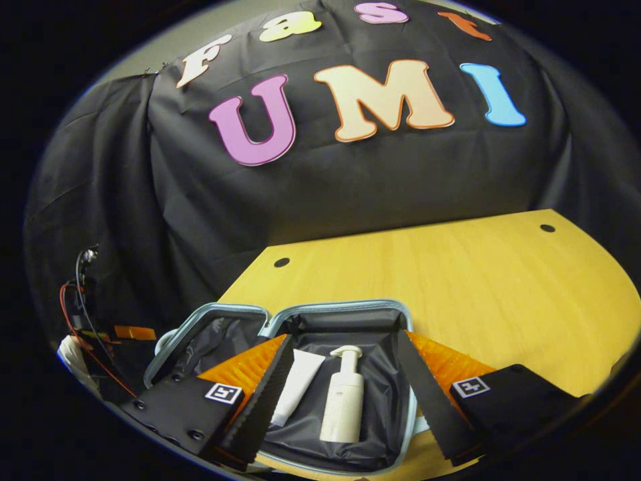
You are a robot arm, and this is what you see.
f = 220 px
Based on this photo, what's the distance between the spot at 266,383 and the spot at 314,329 (cm)?
Answer:
29.0 cm.
Guess how far the spot at 388,146 is from the lens. I need it in cm.
Answer:
54.3 cm.
which is nearer, the spot at 399,256 or the spot at 268,179
Answer:
The spot at 399,256.
How much more depth does the spot at 378,142 have than the spot at 314,329 (cm)?
Answer:
18.5 cm.
What's the distance from my viewpoint to the spot at 266,383 (cm)?
Answer:
8.6 cm.
